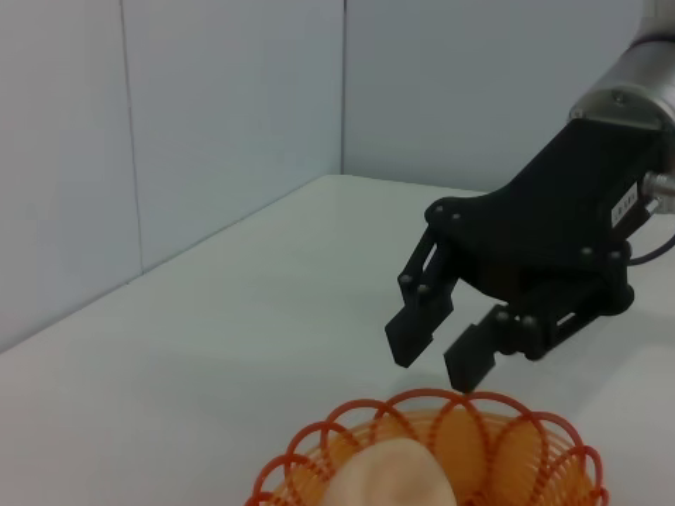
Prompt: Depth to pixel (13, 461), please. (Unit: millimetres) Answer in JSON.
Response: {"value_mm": 436}

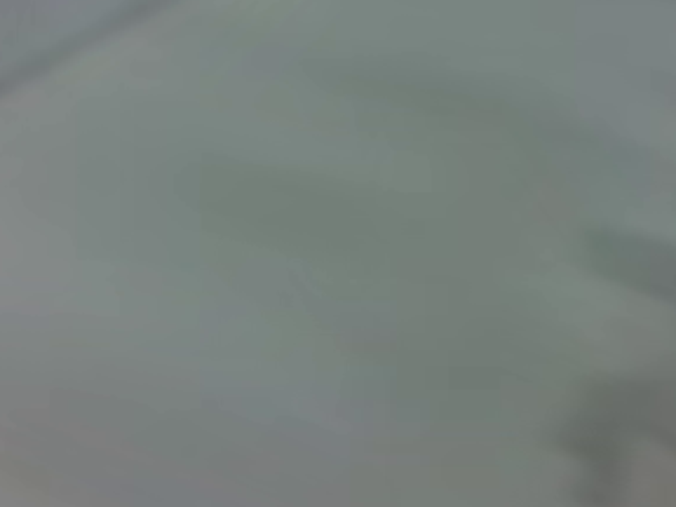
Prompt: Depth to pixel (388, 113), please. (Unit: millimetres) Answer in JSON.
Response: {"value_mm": 686}

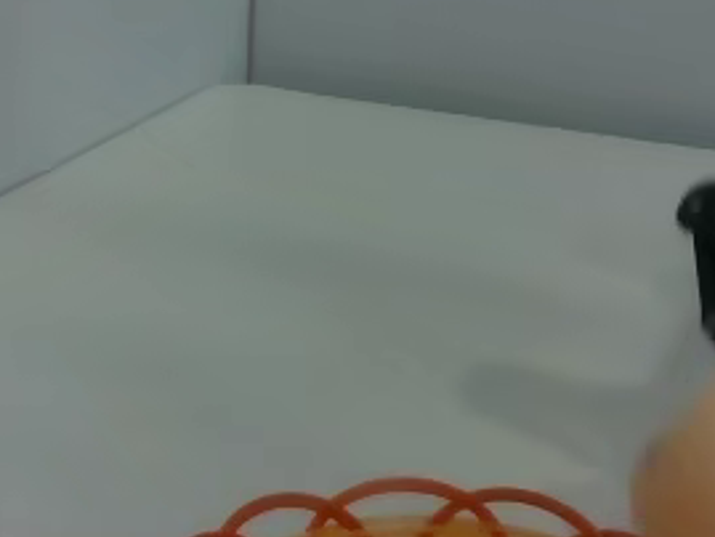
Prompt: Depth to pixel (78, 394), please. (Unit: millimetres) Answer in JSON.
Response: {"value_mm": 576}

